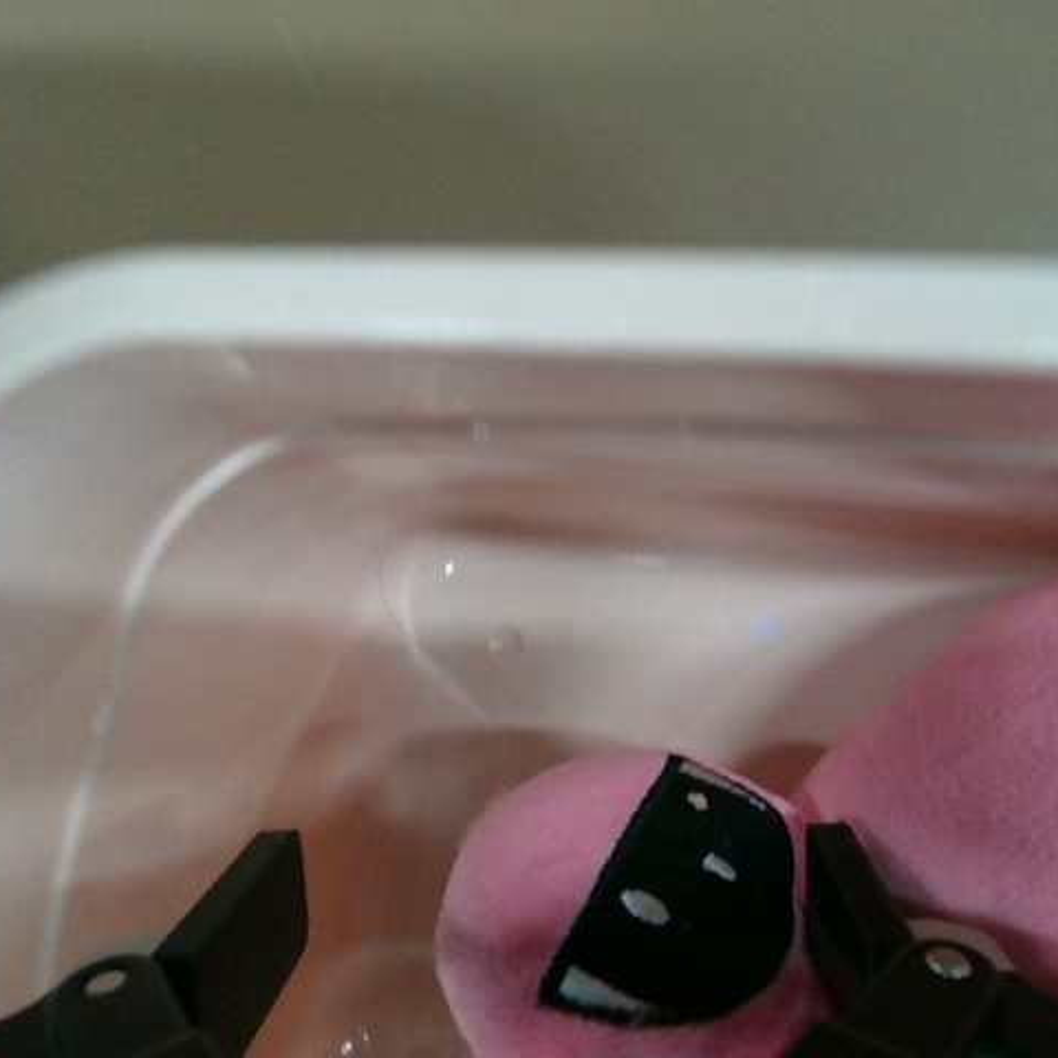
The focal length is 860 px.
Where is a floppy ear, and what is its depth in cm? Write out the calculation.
Position in the image: (620, 920)
Edges: (444, 904), (801, 904)
Span in pixels = 801 - 444 = 357 px
Actual span ≈ 6.2 cm
Distance = focal length × actual span / span in pixels = 860 × 6.2 / 357 = 14.9 cm
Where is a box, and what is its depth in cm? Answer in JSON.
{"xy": [327, 541], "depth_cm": 20.5}
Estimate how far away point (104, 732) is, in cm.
15.8
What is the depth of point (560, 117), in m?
0.255
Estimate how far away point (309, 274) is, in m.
0.103
